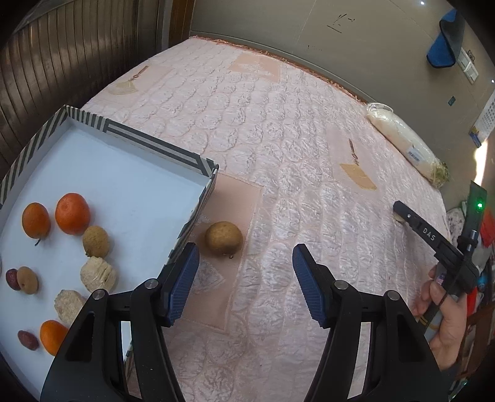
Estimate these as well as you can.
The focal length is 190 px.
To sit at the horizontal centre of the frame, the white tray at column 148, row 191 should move right.
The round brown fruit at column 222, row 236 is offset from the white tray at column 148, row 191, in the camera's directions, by 7 cm to the right, 3 cm down and 2 cm back.
